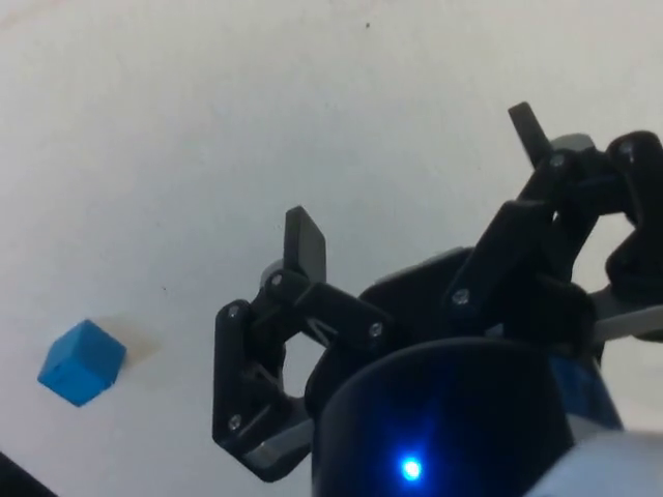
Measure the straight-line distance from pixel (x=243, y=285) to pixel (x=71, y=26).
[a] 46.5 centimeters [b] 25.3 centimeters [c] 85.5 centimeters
b
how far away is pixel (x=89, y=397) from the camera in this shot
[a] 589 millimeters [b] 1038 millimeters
a
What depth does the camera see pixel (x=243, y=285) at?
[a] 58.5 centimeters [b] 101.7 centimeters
a
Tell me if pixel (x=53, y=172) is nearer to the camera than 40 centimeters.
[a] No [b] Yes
a
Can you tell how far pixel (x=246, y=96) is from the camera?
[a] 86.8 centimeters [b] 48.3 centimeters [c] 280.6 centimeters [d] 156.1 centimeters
b
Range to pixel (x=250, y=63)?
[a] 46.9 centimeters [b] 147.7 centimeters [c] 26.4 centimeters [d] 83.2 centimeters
a
